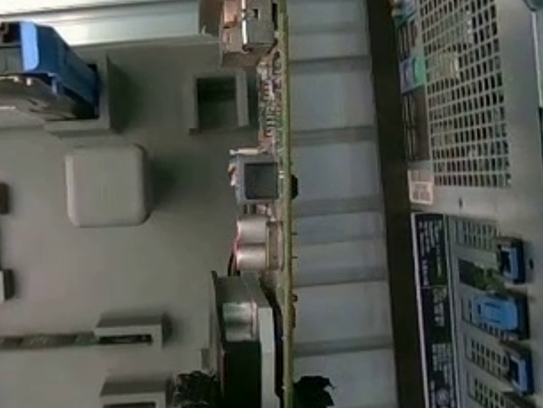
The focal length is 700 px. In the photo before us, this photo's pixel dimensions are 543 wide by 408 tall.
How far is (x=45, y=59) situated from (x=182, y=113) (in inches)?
6.25

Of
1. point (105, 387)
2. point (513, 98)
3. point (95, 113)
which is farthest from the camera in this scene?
point (105, 387)

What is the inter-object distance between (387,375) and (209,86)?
191 millimetres

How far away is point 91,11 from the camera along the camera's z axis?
0.385 metres

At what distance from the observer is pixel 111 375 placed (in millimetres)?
387

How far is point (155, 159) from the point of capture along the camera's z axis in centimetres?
38.8

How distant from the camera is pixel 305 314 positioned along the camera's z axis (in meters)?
0.402

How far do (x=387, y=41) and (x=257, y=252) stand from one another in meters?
0.247

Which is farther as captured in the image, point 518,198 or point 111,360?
point 111,360

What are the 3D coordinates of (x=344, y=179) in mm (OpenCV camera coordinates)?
(40, -14, 400)

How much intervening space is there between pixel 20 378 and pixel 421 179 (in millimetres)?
243

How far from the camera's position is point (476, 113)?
0.947 feet

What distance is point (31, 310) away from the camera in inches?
15.04

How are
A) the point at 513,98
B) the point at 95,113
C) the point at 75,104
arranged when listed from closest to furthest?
1. the point at 513,98
2. the point at 75,104
3. the point at 95,113

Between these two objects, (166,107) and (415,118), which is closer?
(415,118)

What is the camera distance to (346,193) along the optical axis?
1.315 feet

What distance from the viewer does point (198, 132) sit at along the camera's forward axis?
15.22 inches

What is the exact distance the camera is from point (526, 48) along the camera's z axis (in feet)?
0.789

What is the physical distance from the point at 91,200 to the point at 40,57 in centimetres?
5.3

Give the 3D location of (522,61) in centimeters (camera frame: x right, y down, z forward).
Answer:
(8.5, -4.9, 24.4)

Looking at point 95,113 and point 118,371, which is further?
point 118,371

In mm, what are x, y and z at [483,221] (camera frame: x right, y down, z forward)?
(86, 7, 293)

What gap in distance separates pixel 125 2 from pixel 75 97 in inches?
4.37
